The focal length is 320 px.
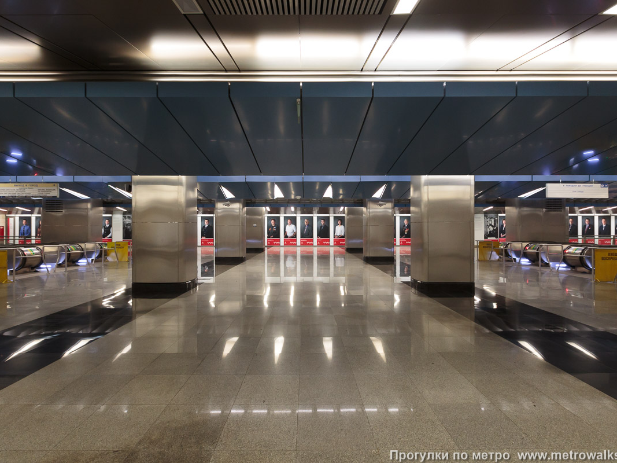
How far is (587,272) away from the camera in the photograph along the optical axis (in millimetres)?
14973

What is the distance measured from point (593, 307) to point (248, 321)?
27.2 feet

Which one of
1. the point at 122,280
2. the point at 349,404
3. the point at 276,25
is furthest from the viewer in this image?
the point at 122,280

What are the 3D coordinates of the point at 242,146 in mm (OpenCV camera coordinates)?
(-1579, -2029, 7727)

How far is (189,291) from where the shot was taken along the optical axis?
33.5 ft

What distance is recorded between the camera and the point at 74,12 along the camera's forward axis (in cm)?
378

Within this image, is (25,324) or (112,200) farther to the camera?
(112,200)

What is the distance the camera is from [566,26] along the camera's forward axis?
409 cm

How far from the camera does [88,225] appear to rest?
2134 centimetres

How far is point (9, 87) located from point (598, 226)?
133ft

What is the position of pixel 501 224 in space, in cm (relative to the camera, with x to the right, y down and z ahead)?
(1930, -66, 3217)

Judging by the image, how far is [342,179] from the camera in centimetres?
1562

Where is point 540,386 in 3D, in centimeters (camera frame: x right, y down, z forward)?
(271, 180, 375)

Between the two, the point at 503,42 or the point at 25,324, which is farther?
the point at 25,324

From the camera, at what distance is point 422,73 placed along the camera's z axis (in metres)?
5.33

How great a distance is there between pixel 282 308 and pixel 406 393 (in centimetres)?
461

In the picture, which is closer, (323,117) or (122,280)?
(323,117)

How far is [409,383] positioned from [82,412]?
3511 millimetres

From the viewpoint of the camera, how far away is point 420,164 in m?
8.91

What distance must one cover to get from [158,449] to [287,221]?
34282 millimetres

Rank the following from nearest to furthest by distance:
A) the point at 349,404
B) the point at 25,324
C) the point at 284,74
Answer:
the point at 349,404 → the point at 284,74 → the point at 25,324

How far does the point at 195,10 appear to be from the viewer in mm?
3781

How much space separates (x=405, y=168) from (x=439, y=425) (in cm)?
779
